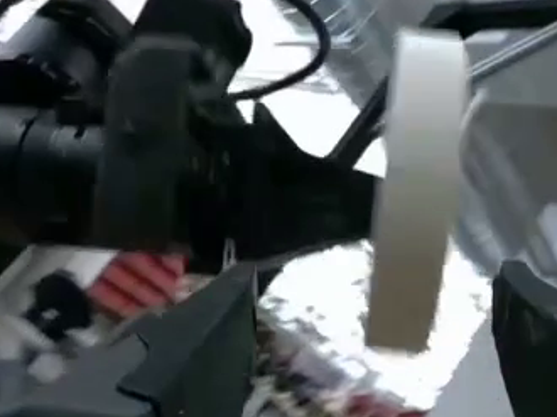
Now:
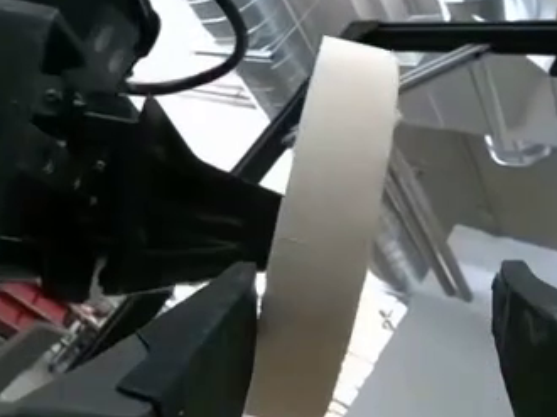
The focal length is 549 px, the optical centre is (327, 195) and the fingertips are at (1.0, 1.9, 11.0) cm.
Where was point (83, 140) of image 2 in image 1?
[211, 141]
